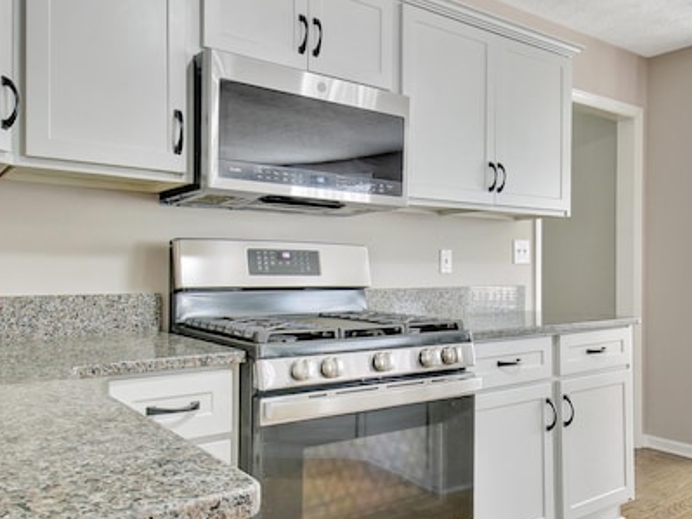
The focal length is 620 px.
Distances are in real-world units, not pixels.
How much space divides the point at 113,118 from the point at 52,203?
1.29ft

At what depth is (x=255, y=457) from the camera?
1.56 m

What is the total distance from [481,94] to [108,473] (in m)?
2.29

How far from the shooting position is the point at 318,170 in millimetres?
2051

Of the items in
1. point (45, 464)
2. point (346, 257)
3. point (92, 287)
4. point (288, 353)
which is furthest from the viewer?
point (346, 257)

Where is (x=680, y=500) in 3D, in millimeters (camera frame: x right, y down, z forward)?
(1631, 1174, 2890)

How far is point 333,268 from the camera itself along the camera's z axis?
2365 millimetres

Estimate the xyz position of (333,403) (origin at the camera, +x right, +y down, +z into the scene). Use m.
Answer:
(-0.03, 0.39, 1.65)

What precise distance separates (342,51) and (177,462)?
5.90 feet

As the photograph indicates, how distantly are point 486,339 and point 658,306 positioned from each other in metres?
2.21

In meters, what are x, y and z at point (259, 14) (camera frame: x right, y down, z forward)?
(-0.27, -0.76, 2.00)

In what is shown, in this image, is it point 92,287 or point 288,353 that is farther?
point 92,287

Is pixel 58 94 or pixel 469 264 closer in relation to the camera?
pixel 58 94

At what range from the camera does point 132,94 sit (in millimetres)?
1776

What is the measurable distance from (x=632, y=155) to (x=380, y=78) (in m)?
2.27

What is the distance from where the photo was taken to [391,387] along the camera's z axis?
5.79 ft

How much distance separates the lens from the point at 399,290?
2.65 metres

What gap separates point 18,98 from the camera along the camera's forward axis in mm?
1615

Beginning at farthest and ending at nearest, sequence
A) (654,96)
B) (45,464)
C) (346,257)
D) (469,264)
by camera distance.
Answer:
1. (654,96)
2. (469,264)
3. (346,257)
4. (45,464)

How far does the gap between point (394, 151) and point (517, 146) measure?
748 millimetres

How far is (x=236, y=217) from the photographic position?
2.27 meters

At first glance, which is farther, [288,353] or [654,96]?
[654,96]

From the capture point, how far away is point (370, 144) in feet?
7.12
